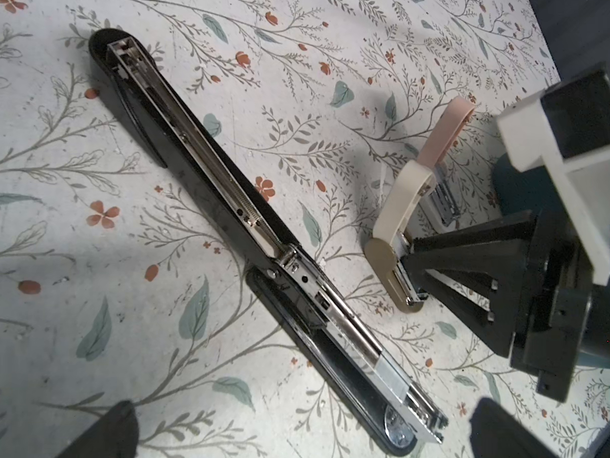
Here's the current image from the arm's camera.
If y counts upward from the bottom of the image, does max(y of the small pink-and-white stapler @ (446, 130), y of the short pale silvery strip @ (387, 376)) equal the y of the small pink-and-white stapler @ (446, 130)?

yes

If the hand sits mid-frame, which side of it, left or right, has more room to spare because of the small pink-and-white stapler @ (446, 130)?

left

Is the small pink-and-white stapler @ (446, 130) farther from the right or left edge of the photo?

left

